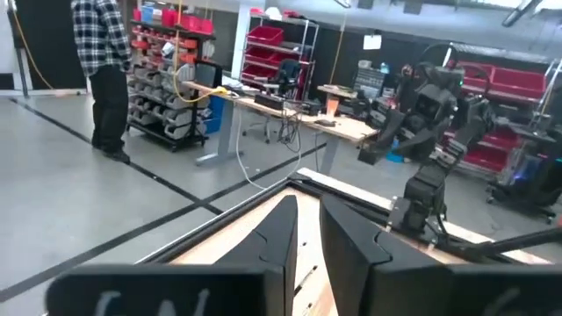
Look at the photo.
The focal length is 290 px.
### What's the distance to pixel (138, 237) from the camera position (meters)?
1.81 m

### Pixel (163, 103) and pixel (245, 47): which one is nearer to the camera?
pixel (163, 103)

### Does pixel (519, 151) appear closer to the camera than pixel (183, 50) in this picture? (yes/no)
no

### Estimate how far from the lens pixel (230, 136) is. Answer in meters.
3.38 m

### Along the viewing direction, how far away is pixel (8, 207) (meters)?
1.82 m

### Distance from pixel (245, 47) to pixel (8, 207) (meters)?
4.16 m

